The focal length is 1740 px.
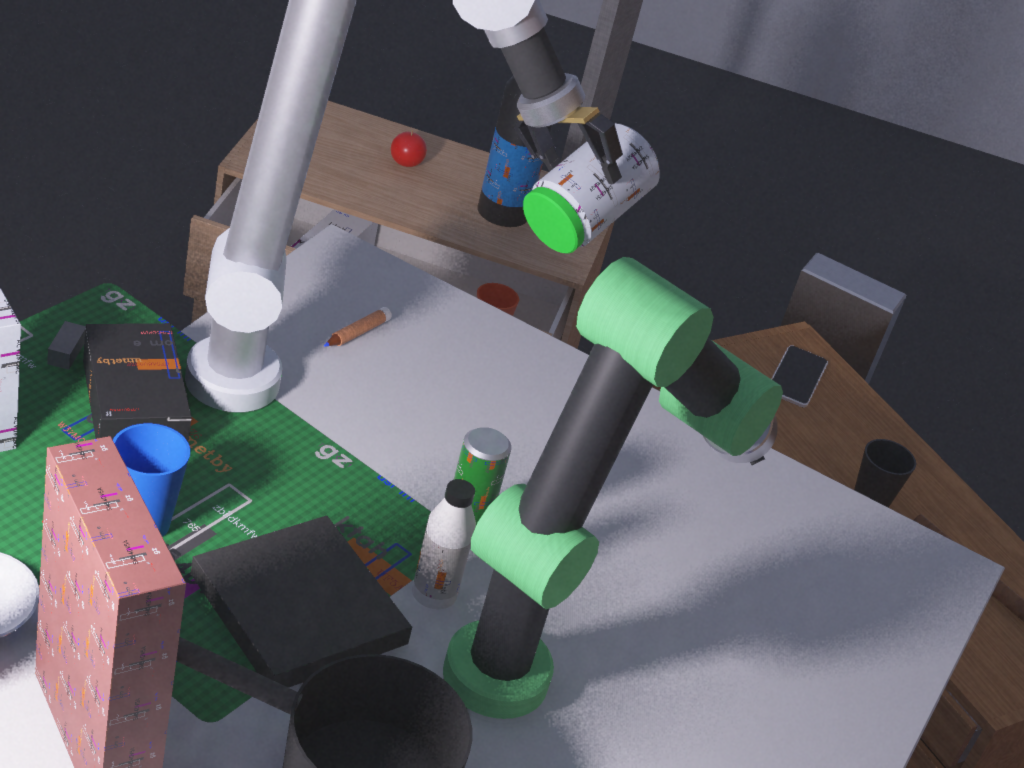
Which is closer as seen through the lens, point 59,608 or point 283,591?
point 59,608

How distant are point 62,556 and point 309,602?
1.111 feet

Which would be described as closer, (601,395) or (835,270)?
(601,395)

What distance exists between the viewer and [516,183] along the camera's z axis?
281.9cm

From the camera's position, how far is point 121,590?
140.3cm

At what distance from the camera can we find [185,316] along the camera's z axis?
359.4cm

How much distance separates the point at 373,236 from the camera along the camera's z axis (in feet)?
9.83

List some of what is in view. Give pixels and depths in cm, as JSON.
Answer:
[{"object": "box", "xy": [105, 611], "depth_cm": 143.7}]

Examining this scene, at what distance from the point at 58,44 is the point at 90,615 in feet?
10.23

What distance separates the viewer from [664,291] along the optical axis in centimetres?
156.7

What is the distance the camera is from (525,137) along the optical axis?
1.95 meters

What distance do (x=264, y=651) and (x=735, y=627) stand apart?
53.7cm

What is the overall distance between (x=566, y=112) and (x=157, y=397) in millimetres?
557

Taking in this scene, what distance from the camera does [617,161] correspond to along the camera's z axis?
1904 mm

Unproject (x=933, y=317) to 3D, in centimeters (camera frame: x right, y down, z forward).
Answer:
(100.9, -15.9, 417.8)

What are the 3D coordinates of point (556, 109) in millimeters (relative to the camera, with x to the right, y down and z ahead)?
(47, -291, 1850)

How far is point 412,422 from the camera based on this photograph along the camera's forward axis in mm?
2103

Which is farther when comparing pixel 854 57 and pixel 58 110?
pixel 854 57
